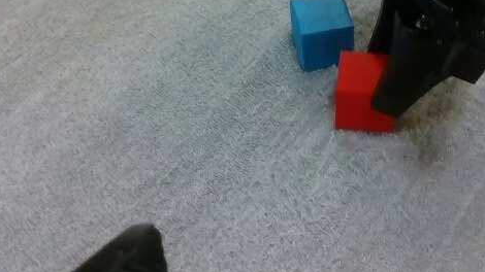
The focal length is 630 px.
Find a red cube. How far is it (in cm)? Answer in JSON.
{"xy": [360, 70], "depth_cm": 41.3}
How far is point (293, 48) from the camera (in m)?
0.477
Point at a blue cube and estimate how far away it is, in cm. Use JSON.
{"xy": [322, 24], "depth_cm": 44.2}
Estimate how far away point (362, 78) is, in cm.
40.8
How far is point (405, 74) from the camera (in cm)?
36.6
